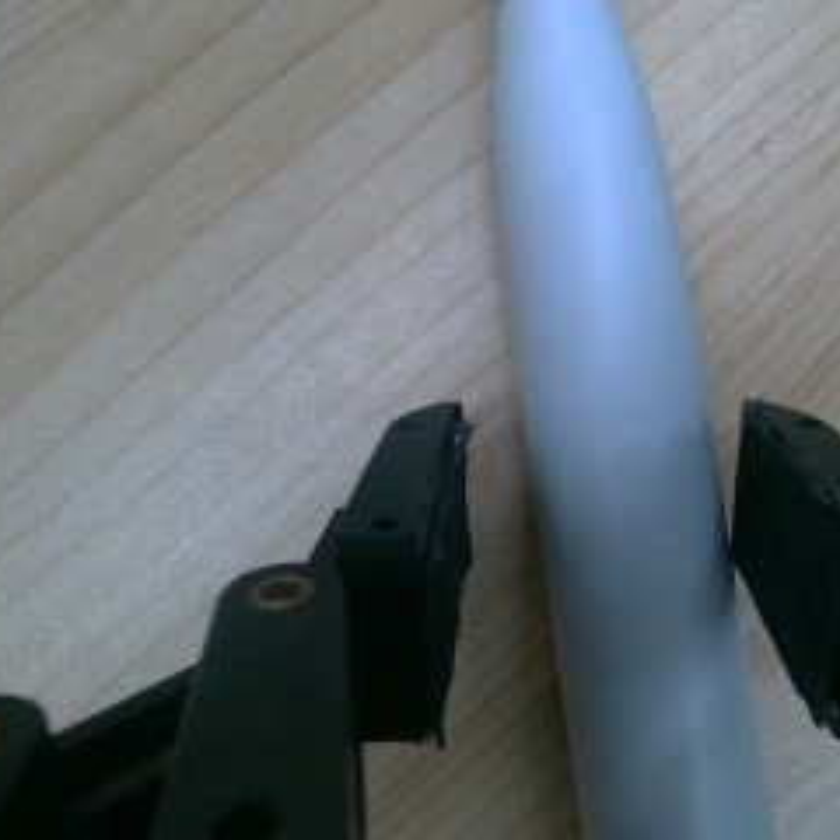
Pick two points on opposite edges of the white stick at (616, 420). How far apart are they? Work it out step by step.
Real span ≈ 2.1 cm
Edges: (526, 434), (706, 408)
Apparent span = √((706 - 526)² + (434 - 408)²) = 182 px
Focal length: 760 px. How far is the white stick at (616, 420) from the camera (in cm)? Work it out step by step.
Distance from the camera = focal length × real span / apparent span = 760 × 2.1 / 182 = 8.8 cm
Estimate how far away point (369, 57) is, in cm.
11.6
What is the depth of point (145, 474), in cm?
11.2
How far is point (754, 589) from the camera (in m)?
0.091
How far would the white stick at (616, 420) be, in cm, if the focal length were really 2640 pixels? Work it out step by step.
Distance from the camera = focal length × real span / apparent span = 2640 × 2.1 / 182 = 30.5 cm
